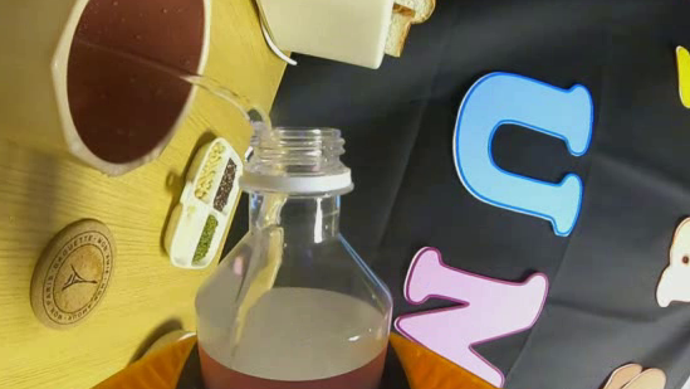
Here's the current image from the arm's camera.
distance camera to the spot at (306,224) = 10.9 centimeters.
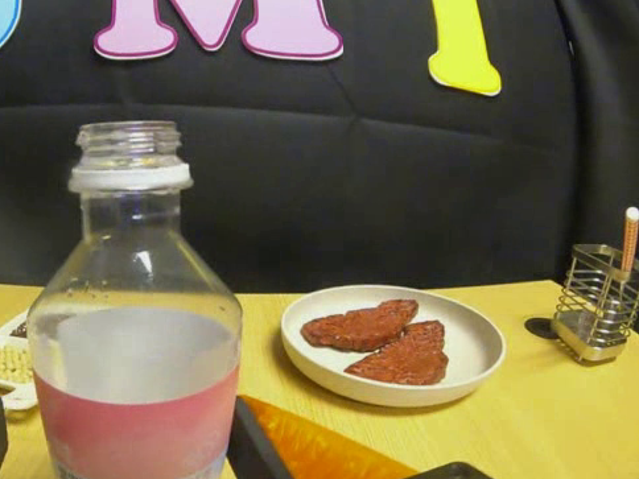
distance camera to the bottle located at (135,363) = 8.8 centimeters.
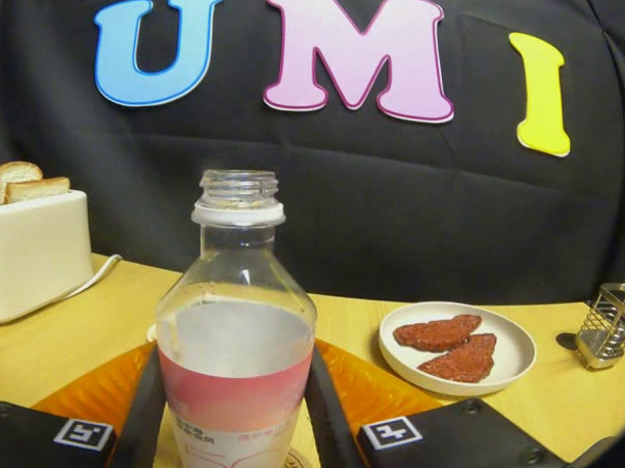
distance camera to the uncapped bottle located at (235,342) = 10.0 centimeters.
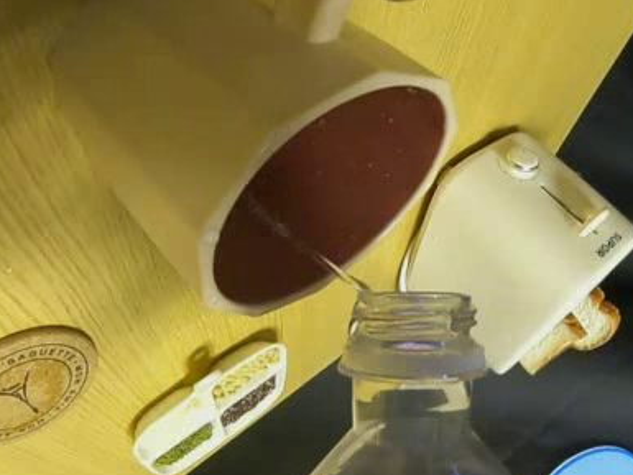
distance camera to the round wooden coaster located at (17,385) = 23.0 centimeters.
